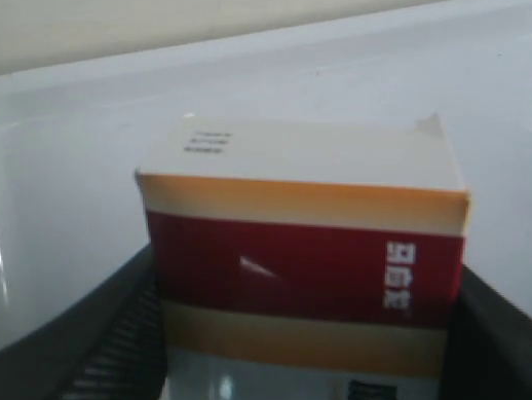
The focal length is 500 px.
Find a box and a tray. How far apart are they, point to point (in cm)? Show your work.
Box: pixel (306, 240), depth ≈ 8.4 cm
Tray: pixel (519, 68), depth ≈ 20.7 cm
Difference across the image ≈ 10.0 cm
Depth difference = 20.7 − 8.4 = 12.3 cm
Distance = √(difference across the image² + depth difference²) = √(10.0² + 12.3²) = 15.9 cm
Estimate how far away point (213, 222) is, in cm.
8.5
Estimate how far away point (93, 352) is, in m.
0.071
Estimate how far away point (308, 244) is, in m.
0.084
